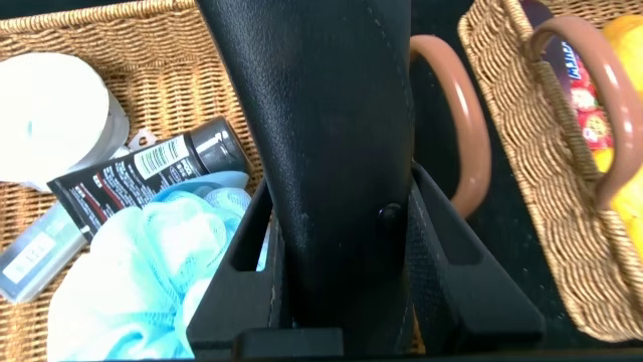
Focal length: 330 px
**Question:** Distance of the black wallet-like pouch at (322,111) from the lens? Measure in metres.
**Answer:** 0.076 m

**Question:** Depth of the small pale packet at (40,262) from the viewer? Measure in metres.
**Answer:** 0.228 m

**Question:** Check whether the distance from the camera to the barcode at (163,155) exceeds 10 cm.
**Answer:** Yes

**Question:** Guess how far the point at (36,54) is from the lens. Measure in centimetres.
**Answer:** 25.5 cm

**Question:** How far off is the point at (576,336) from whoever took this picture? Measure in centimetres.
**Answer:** 23.0 cm

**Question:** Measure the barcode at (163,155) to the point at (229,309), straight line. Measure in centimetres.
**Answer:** 17.8 cm

